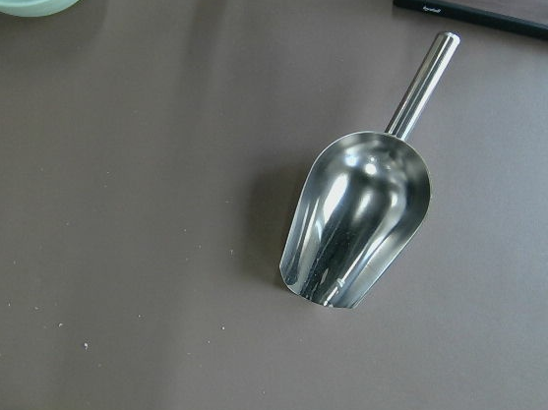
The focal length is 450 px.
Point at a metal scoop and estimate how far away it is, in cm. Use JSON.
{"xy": [365, 196], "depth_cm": 37.5}
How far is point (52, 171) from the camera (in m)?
0.389
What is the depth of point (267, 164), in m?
0.396
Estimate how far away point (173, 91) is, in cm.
40.1
